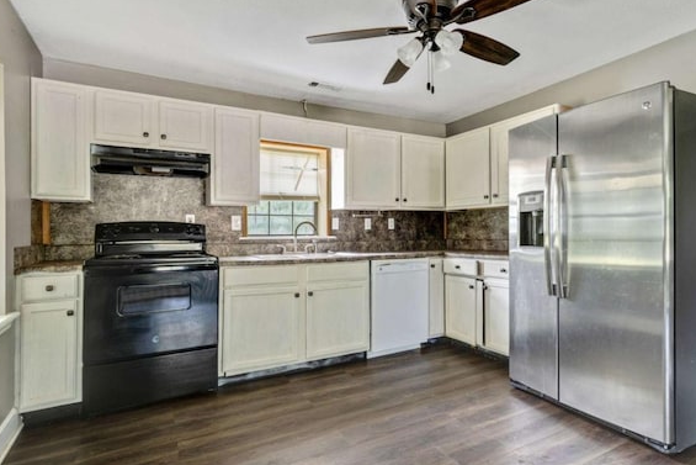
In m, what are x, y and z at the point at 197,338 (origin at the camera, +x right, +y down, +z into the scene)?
(-1.05, 0.74, 2.63)

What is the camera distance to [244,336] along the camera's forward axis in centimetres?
283

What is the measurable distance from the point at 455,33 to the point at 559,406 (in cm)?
233

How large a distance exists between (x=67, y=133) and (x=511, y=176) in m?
3.15

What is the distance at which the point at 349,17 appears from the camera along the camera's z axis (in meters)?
2.33

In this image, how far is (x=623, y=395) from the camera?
7.03 feet

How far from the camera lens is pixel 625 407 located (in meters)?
2.14

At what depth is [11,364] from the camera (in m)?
2.09

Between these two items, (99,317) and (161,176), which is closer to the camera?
(99,317)

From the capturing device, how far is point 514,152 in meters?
2.82

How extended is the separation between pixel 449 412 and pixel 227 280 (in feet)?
5.74

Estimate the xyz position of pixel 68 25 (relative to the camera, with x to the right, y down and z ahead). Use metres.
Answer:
(-1.76, -1.30, 2.37)

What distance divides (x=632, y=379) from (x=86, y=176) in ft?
11.8

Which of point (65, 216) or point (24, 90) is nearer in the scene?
point (24, 90)

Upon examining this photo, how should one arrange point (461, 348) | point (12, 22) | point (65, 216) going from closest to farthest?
point (12, 22), point (65, 216), point (461, 348)

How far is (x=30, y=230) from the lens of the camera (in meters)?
2.46

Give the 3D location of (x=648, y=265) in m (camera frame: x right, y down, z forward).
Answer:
(1.56, 0.17, 2.04)

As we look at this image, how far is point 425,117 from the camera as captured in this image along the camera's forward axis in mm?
4454

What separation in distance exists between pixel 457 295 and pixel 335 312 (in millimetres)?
1247

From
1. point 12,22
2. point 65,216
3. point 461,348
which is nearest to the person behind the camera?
point 12,22

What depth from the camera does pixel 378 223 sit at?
13.9 ft

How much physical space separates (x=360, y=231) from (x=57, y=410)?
2877mm

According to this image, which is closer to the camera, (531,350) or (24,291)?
(24,291)
